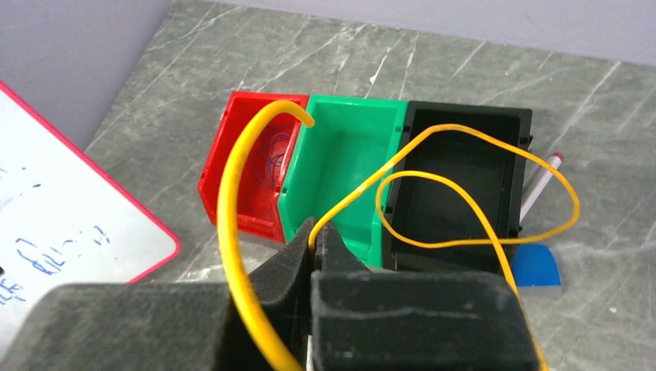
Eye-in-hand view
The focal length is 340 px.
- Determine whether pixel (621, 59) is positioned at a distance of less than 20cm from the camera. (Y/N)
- N
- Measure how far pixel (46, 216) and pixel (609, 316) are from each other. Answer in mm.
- About 630mm apart.
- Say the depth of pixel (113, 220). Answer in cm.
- I'd say 42.3cm.
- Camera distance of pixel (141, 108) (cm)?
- Maybe 63.2cm.
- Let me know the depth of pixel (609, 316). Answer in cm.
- I'd say 31.6cm.
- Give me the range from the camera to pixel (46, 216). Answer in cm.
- Looks like 41.0cm.
